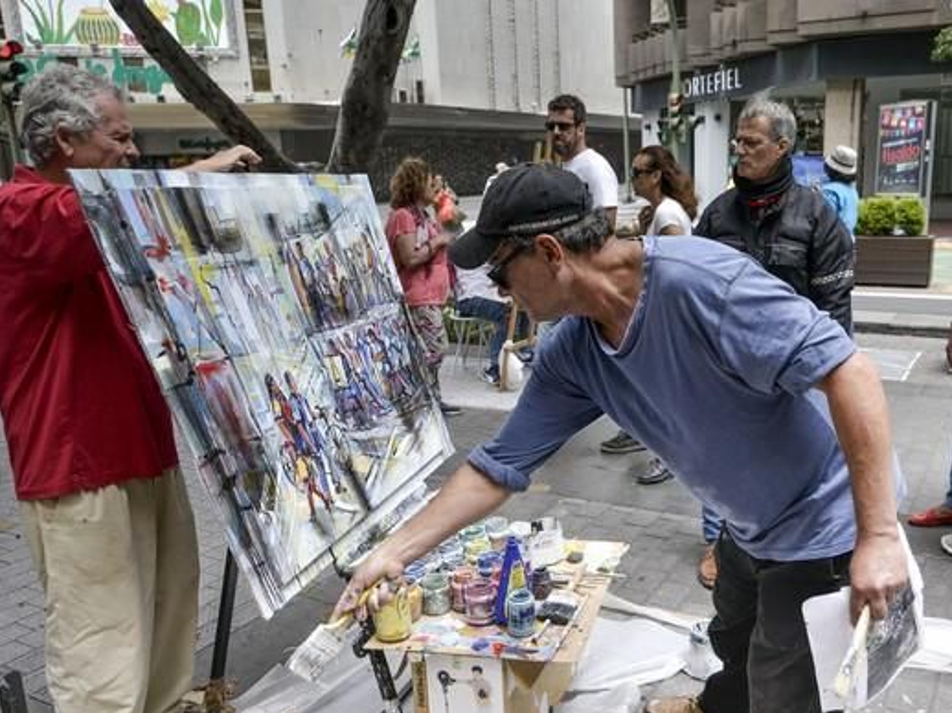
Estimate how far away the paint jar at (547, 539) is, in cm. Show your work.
Endpoints: (546, 516), (546, 566)
Physical span ≈ 16.1 cm
Span in pixels = 566 − 516 = 50 px
Focal length ≈ 870 px
Distance from the camera = focal length × physical span / span in pixels = 870 × 16.1 / 50 = 280.1 cm
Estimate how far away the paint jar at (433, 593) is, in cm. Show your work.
Endpoints: (435, 572), (435, 615)
Physical span ≈ 12.1 cm
Span in pixels = 615 − 572 = 43 px
Distance from the camera = focal length × physical span / span in pixels = 870 × 12.1 / 43 = 244.8 cm
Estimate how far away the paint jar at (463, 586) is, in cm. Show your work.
Endpoints: (470, 565), (453, 610)
Physical span ≈ 13.5 cm
Span in pixels = √((470 − 453)² + (610 − 565)²) = 48 px
Distance from the camera = focal length × physical span / span in pixels = 870 × 13.5 / 48 = 244.7 cm
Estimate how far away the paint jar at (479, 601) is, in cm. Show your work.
Endpoints: (480, 576), (478, 626)
Physical span ≈ 13.7 cm
Span in pixels = √((480 − 478)² + (626 − 576)²) = 50 px
Distance from the camera = focal length × physical span / span in pixels = 870 × 13.7 / 50 = 238.4 cm
